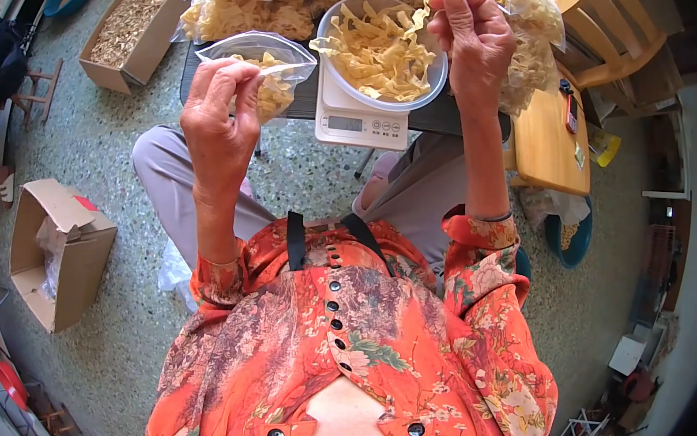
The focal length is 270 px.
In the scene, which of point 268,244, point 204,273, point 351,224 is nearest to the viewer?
point 204,273

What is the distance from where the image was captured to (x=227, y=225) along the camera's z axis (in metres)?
0.260

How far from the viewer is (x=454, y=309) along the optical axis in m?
0.313

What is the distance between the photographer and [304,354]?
0.226 metres

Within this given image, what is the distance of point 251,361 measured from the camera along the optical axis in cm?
23.4

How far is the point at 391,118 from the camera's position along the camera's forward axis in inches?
14.75

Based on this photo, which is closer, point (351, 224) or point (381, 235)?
point (381, 235)

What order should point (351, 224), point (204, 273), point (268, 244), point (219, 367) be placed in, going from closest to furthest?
point (219, 367) → point (204, 273) → point (268, 244) → point (351, 224)

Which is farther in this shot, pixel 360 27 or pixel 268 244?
pixel 268 244

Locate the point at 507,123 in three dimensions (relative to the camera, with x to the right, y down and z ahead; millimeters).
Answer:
(330, -185, 463)

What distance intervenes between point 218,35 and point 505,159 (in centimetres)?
67.4

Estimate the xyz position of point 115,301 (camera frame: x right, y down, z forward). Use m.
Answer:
(-0.971, 0.379, 0.793)

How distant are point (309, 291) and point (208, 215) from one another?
0.144 meters

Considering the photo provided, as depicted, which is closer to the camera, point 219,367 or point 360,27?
point 219,367

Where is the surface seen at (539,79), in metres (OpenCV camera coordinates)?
(0.292, -0.198, 0.290)

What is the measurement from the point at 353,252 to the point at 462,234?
0.165m

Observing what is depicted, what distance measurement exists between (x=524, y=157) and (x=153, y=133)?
80.5 cm

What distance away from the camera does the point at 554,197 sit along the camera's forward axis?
900 mm

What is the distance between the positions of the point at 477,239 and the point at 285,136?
0.711 meters

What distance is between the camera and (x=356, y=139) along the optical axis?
14.33 inches

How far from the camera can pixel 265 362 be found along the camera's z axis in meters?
0.231

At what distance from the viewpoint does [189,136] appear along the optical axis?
7.42 inches

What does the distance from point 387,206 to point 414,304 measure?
0.224 meters
